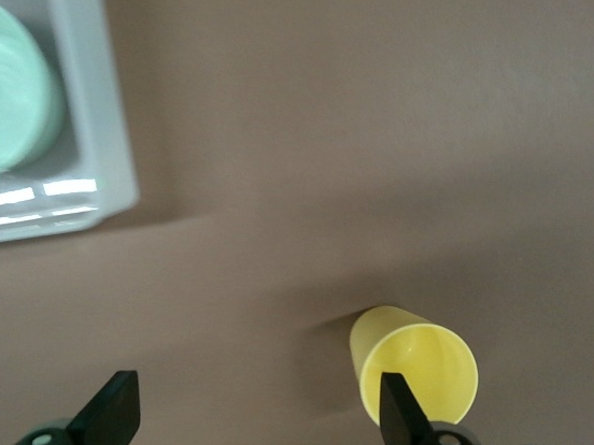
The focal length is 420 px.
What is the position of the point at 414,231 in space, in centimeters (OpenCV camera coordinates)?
(9.4, 0.8, 33.7)

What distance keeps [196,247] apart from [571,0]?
0.349 meters

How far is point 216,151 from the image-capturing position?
32.1 centimetres

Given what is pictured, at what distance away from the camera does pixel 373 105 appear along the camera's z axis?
32.8 centimetres

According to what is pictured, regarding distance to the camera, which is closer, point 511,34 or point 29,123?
point 29,123

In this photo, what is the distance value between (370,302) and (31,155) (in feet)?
0.917

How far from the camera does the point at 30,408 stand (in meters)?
0.323

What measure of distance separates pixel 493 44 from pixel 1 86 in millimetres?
375

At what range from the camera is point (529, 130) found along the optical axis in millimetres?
339

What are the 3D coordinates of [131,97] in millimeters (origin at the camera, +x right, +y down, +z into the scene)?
(-124, -94, 313)

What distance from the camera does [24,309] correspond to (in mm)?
318

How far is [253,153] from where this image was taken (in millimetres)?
323

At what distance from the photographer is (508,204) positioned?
0.342 m

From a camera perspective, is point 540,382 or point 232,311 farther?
point 540,382

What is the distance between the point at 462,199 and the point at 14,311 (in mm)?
366

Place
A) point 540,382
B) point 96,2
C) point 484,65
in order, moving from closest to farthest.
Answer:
point 96,2
point 484,65
point 540,382

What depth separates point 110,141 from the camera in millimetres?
314
